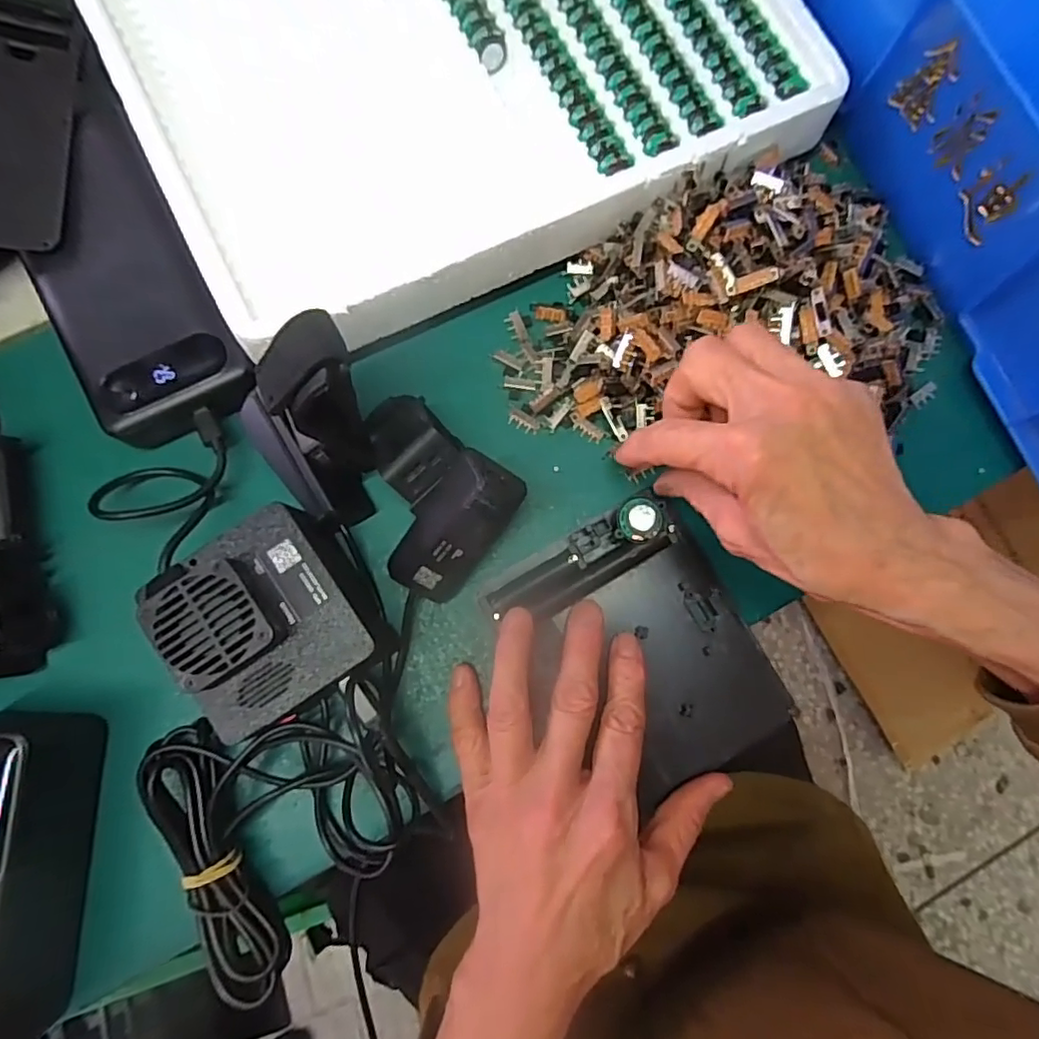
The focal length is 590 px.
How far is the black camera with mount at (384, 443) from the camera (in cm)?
25.3
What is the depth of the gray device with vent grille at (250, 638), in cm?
25.3
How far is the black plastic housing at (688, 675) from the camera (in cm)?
27.9
